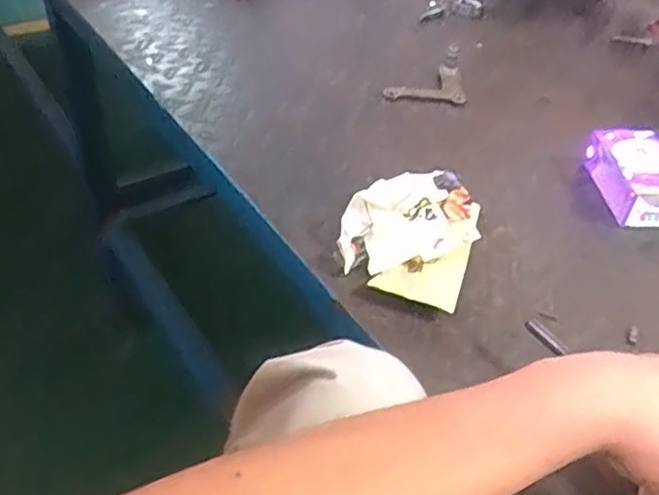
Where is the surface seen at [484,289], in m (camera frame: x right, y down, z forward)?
(0.125, 0.034, 0.526)

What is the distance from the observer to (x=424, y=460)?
0.920ft

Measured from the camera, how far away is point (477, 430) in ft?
0.948

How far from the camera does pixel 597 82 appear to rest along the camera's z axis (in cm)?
83.5

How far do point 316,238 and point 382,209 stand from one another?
0.064 metres

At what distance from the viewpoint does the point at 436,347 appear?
485 mm

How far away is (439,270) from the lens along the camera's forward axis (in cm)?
52.8

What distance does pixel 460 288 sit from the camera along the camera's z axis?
519mm

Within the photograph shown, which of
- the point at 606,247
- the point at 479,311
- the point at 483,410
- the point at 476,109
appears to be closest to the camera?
the point at 483,410

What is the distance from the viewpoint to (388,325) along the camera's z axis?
495mm

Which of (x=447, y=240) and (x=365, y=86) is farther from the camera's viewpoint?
(x=365, y=86)

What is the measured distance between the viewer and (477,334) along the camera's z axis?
1.615 feet

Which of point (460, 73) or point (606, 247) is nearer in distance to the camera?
point (606, 247)

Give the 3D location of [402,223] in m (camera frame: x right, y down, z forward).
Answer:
(0.060, -0.020, 0.537)

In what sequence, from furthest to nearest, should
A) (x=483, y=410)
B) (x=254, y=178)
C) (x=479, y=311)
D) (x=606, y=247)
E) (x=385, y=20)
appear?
(x=385, y=20)
(x=254, y=178)
(x=606, y=247)
(x=479, y=311)
(x=483, y=410)

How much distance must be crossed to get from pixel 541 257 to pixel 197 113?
382 mm

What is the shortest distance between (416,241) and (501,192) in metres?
0.133

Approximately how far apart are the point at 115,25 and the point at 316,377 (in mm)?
678

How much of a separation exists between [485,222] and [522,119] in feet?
0.687

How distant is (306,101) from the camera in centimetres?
72.3

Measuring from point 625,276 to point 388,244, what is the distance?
205mm

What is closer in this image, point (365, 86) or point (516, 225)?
point (516, 225)

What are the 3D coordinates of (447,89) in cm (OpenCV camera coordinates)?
(13.7, -18.3, 75.7)
